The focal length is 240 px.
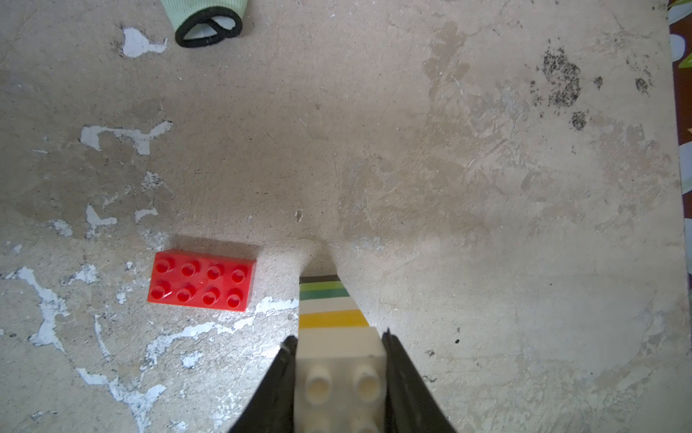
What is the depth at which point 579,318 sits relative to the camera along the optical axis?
0.245 meters

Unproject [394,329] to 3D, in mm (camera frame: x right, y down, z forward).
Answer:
(45, 96, 211)

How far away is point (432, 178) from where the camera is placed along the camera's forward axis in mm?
221

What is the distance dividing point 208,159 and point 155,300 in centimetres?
9.9

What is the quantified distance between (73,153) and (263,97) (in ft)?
0.455

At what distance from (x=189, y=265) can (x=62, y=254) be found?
0.094 meters

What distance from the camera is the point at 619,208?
0.846ft

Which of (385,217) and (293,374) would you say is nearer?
(293,374)

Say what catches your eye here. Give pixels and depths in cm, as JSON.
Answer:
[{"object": "table", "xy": [487, 188], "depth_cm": 23.1}, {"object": "red brick", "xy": [202, 280], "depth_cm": 16.8}]

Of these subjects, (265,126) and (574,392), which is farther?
(574,392)

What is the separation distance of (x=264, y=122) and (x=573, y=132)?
1.007 ft

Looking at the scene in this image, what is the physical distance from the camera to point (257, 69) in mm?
197

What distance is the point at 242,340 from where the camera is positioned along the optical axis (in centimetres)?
19.0

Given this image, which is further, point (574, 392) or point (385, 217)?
point (574, 392)

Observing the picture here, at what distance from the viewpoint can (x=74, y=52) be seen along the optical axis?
17.5 centimetres

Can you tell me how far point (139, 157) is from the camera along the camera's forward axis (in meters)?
0.180

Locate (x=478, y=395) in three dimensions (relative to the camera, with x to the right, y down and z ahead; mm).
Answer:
(126, 158, 224)

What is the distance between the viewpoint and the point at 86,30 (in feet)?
0.578
